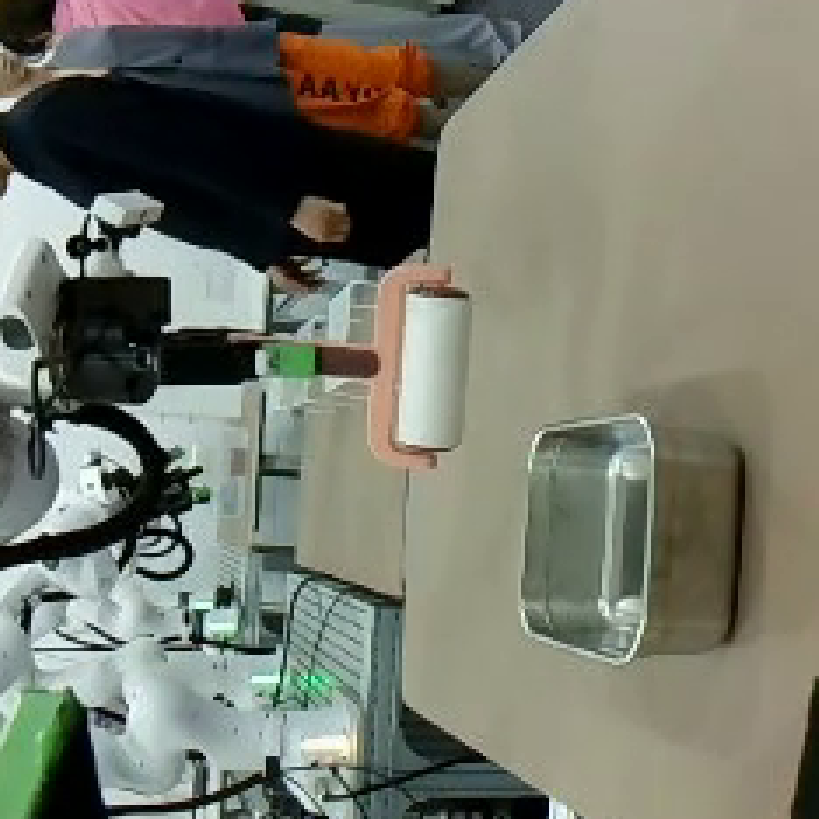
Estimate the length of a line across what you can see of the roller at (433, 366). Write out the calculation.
Real span ≈ 5.9 cm
Edge pixels: (379, 362), (466, 370)
Span in the image = √((466 − 379)² + (370 − 362)²) = 87 px
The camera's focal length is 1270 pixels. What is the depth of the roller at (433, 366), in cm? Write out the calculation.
Depth = focal length × real span ÷ span in the image = 1270 × 5.9 ÷ 87 = 86.1 cm
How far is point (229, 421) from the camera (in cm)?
486.7
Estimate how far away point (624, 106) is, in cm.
82.8
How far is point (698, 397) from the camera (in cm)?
69.3
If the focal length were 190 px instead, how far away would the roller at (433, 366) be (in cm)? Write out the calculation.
Depth = focal length × real span ÷ span in the image = 190 × 5.9 ÷ 87 = 12.9 cm
